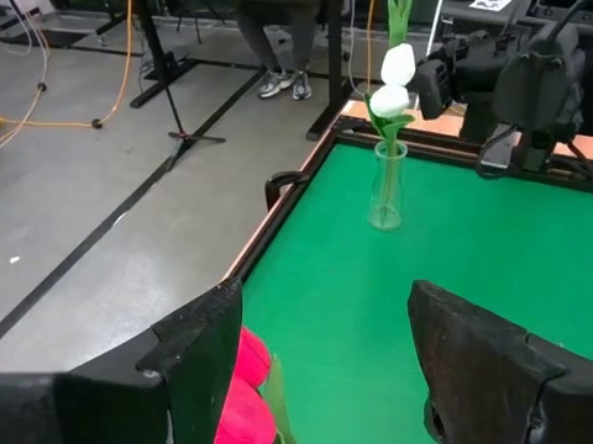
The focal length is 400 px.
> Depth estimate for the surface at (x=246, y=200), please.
About 6.4 ft.
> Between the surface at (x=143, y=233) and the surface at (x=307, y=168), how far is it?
About 4.4 ft.
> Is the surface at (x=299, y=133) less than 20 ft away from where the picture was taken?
Yes.
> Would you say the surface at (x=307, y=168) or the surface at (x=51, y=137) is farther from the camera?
The surface at (x=51, y=137).
